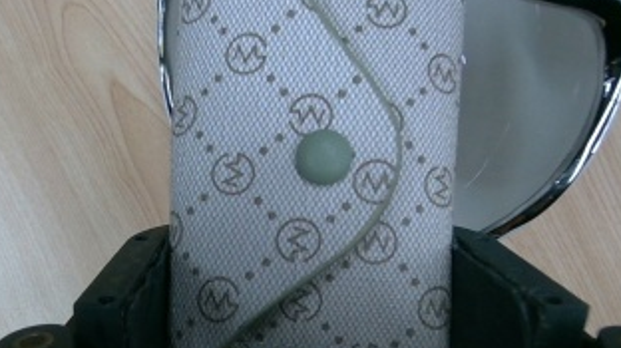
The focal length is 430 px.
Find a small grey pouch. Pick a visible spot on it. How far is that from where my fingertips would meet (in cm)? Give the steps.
Where the fingertips would meet: pixel (302, 251), depth ~ 11.2 cm
Small grey pouch: pixel (309, 177), depth ~ 7.2 cm
Forward = object depth - fingertip depth = 7.2 - 11.2 = -4.0 cm
Right of the fingertips ~ -0.2 cm
Down from the fingertips ~ -1.5 cm
Straight-line distance = sqrt(forward**2 + right**2 + down**2) = sqrt((-4.0)**2 + (-0.2)**2 + (-1.5)**2) = 4.3 cm
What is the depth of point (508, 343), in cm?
6.9
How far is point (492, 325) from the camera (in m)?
0.072
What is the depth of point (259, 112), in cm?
7.3
